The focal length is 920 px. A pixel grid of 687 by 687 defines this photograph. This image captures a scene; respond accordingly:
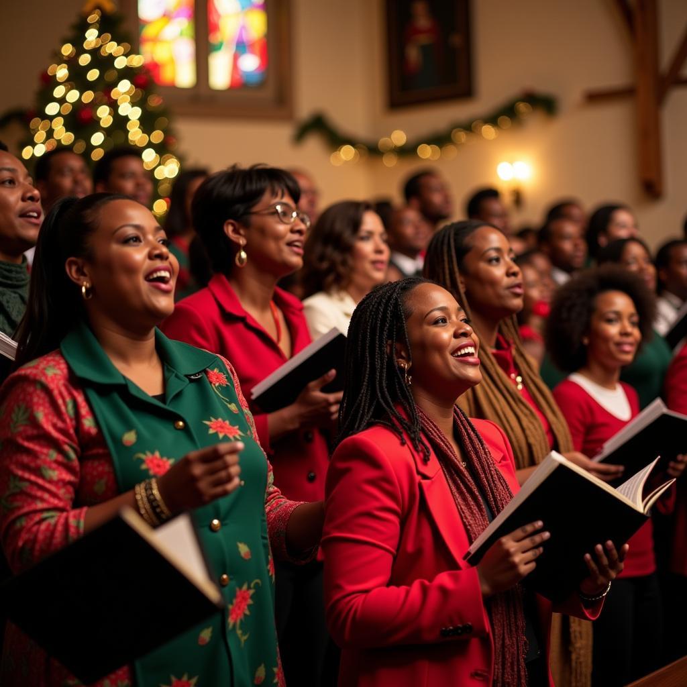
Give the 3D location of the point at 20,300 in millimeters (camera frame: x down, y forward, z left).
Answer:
(-111, 2416, 845)

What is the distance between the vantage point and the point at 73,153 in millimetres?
4008

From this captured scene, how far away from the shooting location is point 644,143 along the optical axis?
7.96 metres

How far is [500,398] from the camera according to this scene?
8.62 feet

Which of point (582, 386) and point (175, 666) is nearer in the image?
point (175, 666)

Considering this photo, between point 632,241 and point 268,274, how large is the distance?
2036mm

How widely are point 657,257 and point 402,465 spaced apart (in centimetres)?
340

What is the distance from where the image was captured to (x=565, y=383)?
315 centimetres

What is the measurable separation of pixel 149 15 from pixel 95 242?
7.40 meters

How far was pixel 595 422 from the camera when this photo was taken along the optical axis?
305cm

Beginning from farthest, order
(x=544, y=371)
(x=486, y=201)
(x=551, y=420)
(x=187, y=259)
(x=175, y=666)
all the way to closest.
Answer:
(x=486, y=201) → (x=187, y=259) → (x=544, y=371) → (x=551, y=420) → (x=175, y=666)

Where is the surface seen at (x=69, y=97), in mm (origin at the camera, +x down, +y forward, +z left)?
(-1673, 6281, 1864)

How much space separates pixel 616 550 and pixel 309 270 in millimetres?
1736

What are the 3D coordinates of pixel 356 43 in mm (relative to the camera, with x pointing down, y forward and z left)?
(-3175, 9766, -138)

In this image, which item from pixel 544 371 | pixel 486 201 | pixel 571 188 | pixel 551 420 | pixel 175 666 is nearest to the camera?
pixel 175 666

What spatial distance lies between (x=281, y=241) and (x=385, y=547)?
129cm

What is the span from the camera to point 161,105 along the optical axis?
663 cm

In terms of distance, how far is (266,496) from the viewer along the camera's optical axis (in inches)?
74.7

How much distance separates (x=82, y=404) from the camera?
5.41 ft

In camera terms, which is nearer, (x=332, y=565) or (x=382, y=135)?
(x=332, y=565)

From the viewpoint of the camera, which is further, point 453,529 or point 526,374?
point 526,374

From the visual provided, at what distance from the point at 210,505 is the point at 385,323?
1.76ft

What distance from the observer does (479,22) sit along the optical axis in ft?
29.7
